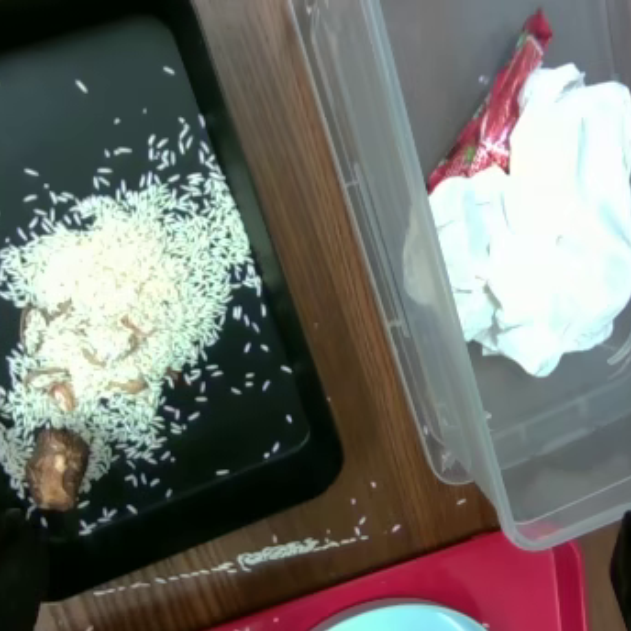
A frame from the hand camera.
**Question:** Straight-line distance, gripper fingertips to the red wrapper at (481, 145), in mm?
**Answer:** Approx. 269 millimeters.

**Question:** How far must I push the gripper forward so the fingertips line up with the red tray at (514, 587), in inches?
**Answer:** Approx. 9.1 inches.

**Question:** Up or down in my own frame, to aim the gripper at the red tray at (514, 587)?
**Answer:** Down.

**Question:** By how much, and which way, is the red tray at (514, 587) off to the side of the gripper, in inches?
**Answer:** 5.3 inches right.

